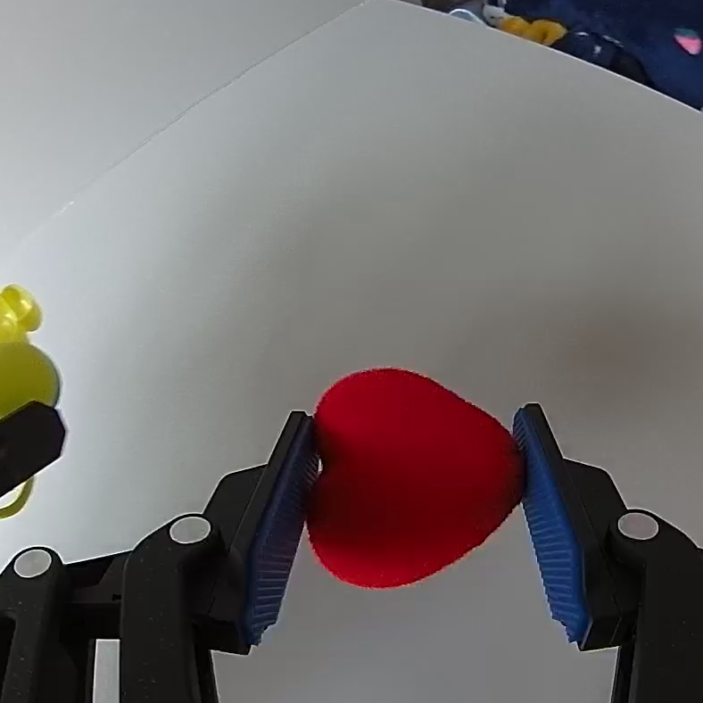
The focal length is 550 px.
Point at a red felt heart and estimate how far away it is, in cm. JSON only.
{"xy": [422, 475], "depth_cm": 10.0}
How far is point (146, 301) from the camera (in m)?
0.270
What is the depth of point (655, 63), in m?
0.370
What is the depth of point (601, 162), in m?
0.259
